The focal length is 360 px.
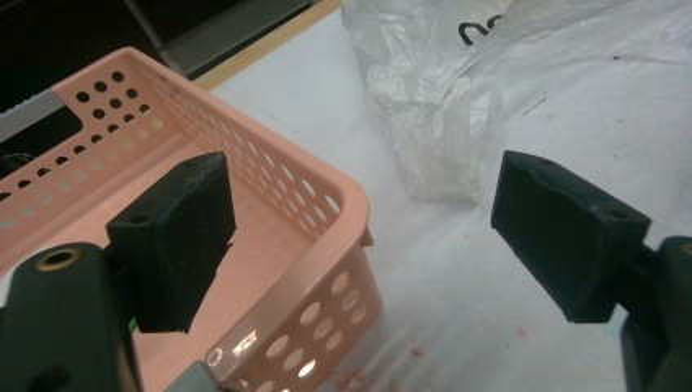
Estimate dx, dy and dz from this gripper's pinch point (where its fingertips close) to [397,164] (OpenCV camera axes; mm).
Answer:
(29, -17, 128)

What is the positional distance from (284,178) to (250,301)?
3.07 inches

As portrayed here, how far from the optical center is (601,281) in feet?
0.24

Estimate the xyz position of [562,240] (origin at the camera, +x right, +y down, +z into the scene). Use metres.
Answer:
(0.049, 0.010, 0.080)

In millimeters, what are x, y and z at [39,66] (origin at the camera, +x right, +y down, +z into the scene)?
(-1158, -493, 1328)

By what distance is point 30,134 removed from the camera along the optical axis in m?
1.49

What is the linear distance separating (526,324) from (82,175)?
336 millimetres

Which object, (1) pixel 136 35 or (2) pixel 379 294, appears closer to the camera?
(2) pixel 379 294

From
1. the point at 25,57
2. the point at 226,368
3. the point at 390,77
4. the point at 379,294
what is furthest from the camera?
the point at 25,57

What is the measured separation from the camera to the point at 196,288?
82mm

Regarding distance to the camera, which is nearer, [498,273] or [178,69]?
[498,273]

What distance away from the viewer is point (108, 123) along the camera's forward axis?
0.29 meters

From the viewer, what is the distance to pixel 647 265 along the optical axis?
6.8 cm

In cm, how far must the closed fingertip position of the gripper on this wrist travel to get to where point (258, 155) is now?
8.1

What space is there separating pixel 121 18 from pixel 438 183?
5.132 feet

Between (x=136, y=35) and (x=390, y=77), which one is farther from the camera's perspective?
(x=136, y=35)

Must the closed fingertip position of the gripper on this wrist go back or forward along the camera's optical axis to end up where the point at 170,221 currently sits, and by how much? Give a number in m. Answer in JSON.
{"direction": "back", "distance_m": 0.036}

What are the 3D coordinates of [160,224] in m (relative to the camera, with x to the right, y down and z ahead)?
(-0.036, 0.005, 0.068)

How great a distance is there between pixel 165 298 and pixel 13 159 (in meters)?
1.82

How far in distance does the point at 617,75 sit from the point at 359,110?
17.7 cm

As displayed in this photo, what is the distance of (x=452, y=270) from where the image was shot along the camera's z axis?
0.581ft

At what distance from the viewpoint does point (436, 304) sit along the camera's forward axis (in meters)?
0.17

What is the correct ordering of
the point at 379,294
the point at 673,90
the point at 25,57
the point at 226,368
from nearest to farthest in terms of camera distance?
the point at 226,368 → the point at 379,294 → the point at 673,90 → the point at 25,57

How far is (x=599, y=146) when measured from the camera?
201 mm

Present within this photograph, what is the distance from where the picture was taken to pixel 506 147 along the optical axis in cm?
21.8

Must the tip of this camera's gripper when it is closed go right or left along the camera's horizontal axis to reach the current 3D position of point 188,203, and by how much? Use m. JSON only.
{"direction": "left", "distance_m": 0.040}
